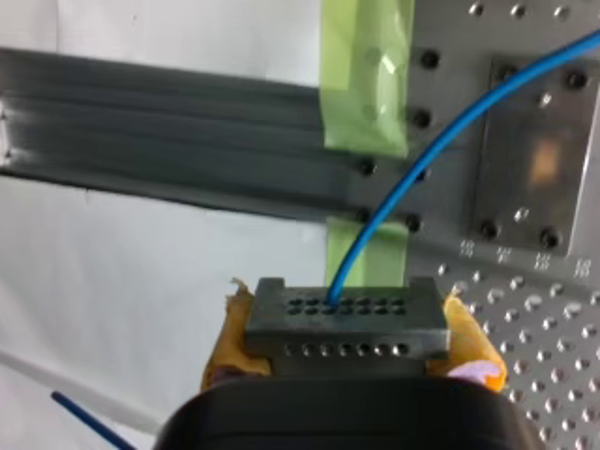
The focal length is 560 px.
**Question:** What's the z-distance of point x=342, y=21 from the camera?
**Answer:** ~30.3 centimeters

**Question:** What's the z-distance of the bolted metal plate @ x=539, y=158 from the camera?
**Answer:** ~27.9 centimeters

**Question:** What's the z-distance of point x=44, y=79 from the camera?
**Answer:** ~41.2 centimeters

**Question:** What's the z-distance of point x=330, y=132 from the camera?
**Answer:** ~32.5 centimeters

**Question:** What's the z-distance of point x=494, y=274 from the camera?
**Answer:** ~30.7 centimeters

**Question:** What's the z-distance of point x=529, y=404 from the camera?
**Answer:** ~31.8 centimeters

